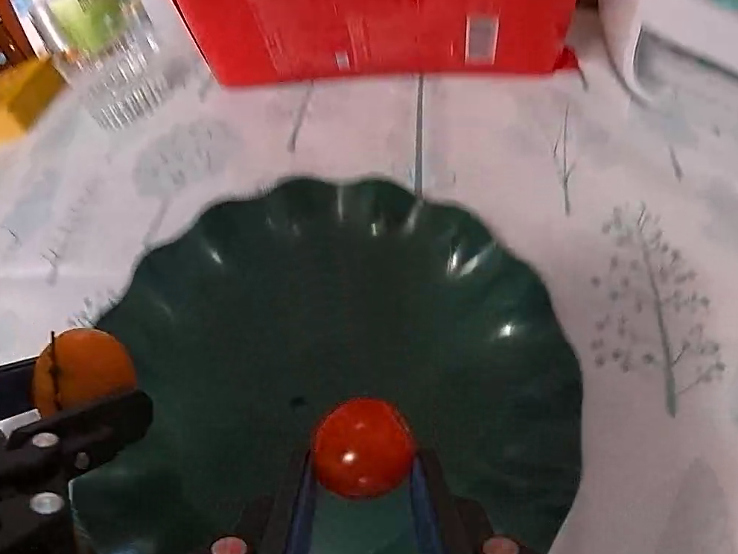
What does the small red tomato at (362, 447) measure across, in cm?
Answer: 2.7
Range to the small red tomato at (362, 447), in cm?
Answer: 11.0
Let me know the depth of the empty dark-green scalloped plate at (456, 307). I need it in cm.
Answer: 21.0
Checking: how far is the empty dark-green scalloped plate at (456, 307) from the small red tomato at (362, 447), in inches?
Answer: 4.6
